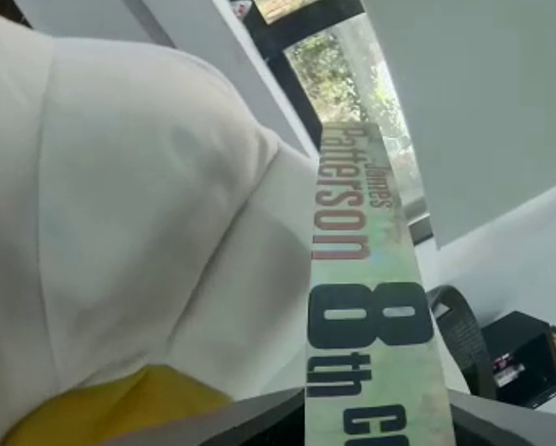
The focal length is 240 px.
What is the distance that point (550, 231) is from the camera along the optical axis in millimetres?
610

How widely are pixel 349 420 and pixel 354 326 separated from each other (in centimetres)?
3.0

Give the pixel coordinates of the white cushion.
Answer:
(55, 205)

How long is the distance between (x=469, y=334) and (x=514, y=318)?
528 mm

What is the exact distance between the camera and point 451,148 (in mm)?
609

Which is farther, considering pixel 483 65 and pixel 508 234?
pixel 508 234

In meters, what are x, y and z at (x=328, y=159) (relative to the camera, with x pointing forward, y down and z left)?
(0.136, -0.036, -0.027)

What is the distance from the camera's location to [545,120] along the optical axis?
20.31 inches

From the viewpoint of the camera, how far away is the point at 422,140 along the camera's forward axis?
1.981ft

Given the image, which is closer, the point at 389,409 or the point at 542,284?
the point at 389,409

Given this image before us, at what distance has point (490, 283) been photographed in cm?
79.4

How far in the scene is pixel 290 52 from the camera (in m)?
0.655

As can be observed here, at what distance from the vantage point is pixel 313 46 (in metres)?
0.679

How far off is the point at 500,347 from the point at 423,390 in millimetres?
1326

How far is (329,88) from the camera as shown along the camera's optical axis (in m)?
0.753

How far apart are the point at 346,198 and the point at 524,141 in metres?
0.972

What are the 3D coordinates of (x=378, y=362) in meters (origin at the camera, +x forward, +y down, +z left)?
(0.064, 0.044, -0.029)

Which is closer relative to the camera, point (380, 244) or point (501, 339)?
point (380, 244)
